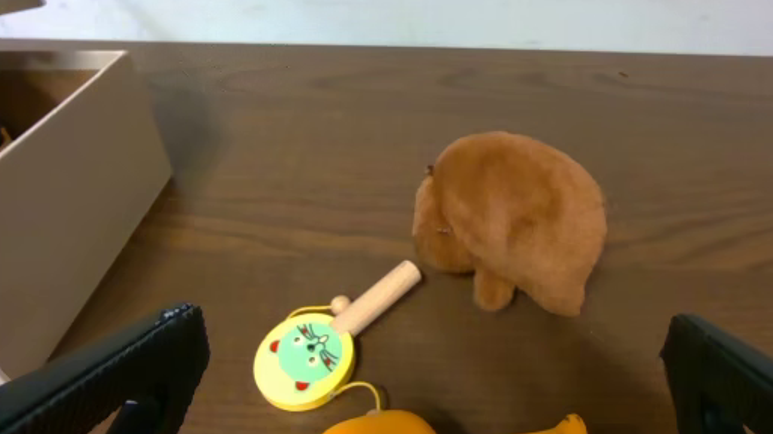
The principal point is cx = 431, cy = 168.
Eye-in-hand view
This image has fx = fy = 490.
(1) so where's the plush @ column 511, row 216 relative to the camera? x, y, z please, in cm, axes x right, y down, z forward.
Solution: (4.0, 2.4, 24.6)
